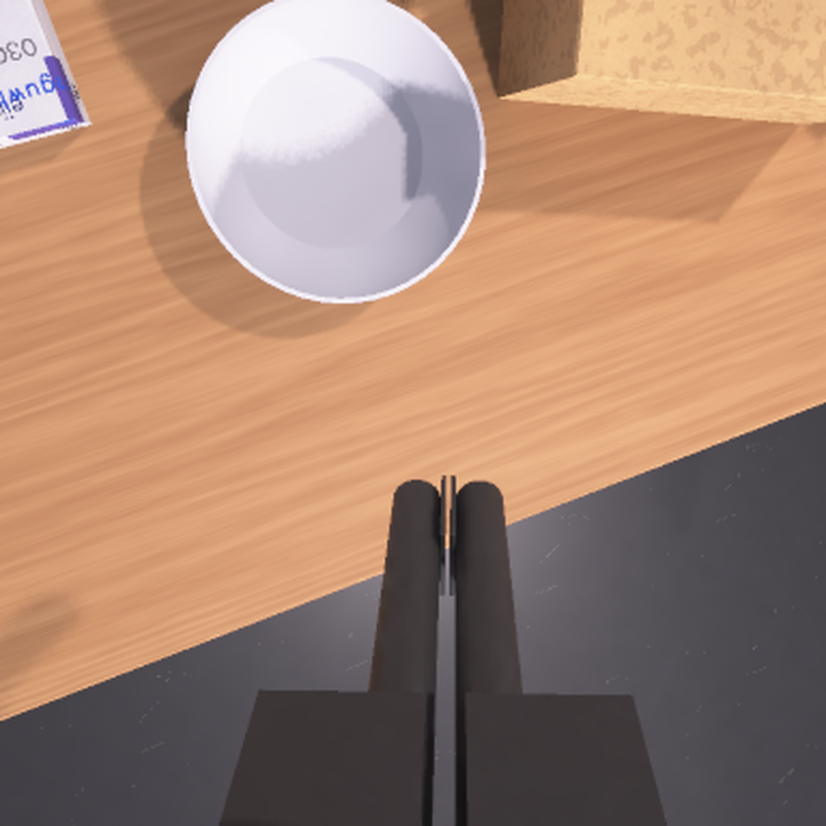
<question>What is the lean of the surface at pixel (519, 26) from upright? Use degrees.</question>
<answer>0°.</answer>
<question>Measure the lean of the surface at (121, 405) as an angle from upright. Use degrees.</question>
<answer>90°.</answer>
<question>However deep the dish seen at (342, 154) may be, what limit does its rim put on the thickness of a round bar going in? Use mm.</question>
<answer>94 millimeters.</answer>
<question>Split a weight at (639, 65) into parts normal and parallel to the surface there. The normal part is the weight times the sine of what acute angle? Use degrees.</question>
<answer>90°.</answer>
